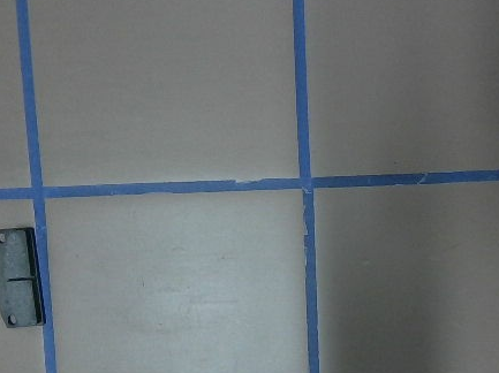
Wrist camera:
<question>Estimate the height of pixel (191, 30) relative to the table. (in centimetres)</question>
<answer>About 0.0 centimetres.</answer>
